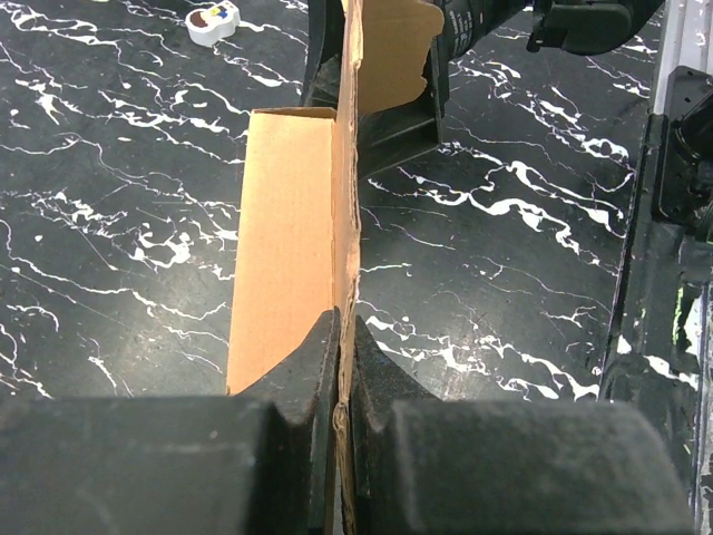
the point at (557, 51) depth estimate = 44.7 centimetres
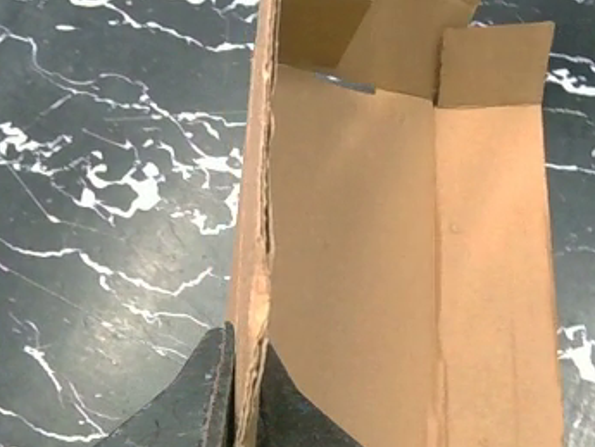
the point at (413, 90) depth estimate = 32.1 centimetres
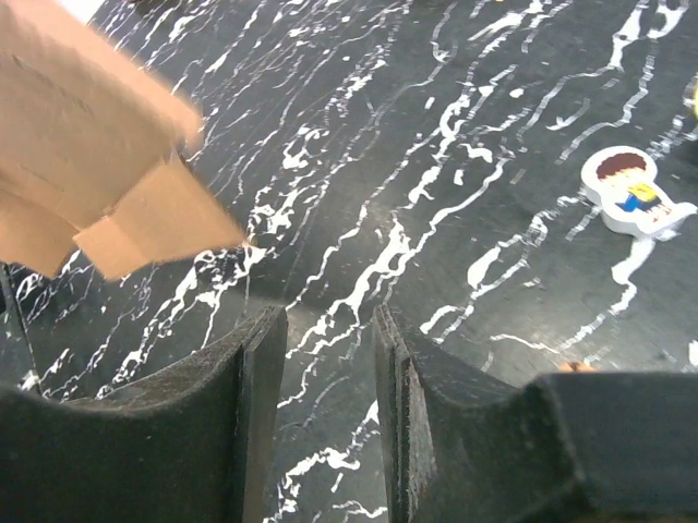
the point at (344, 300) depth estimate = 28.3 centimetres
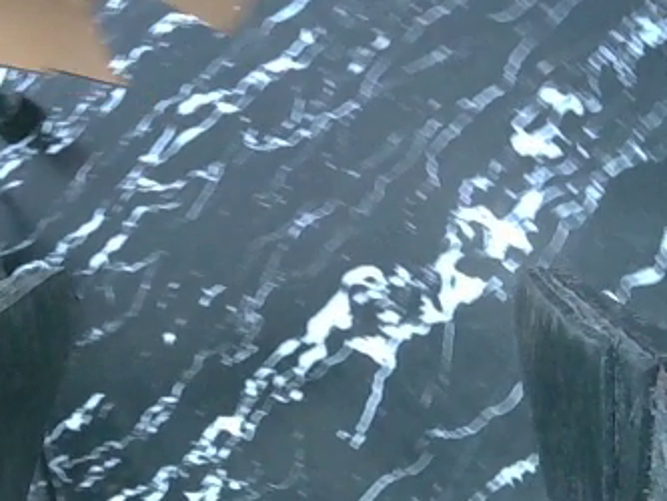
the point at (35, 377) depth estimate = 13.4 centimetres
